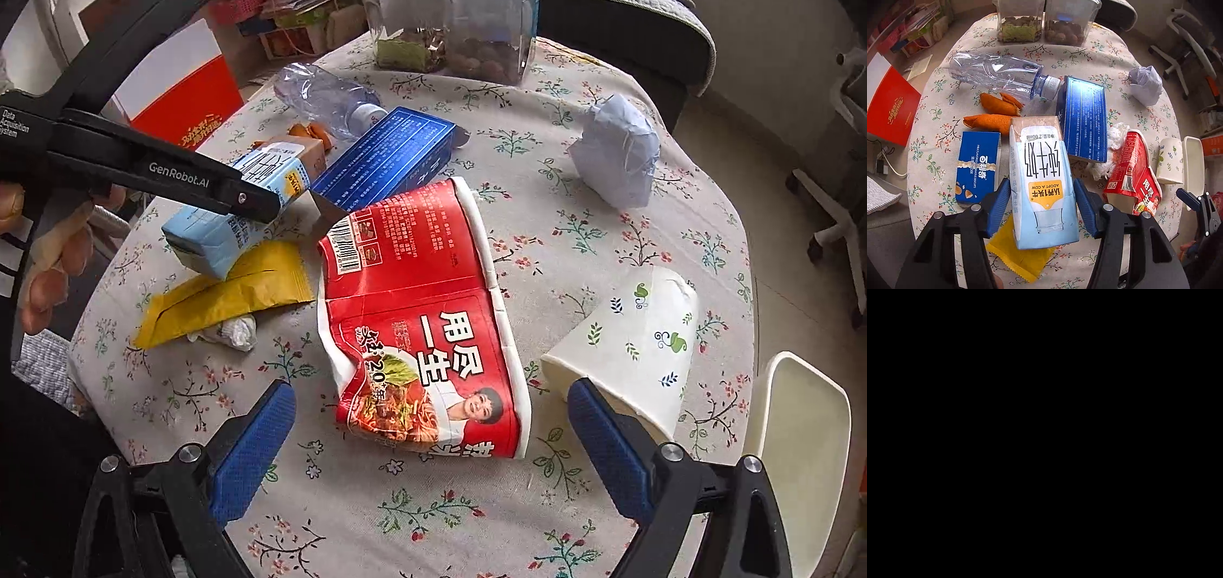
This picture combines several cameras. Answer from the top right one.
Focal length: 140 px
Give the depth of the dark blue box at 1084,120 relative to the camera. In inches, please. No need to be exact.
6
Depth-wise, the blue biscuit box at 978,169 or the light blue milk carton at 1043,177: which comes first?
light blue milk carton
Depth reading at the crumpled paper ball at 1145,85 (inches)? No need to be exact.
7
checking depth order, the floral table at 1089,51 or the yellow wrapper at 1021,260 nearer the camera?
yellow wrapper
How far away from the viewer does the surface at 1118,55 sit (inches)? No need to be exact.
10
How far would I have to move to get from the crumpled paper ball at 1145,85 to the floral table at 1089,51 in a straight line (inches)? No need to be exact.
5
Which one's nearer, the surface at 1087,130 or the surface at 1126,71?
surface at 1087,130
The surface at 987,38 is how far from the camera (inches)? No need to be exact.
9
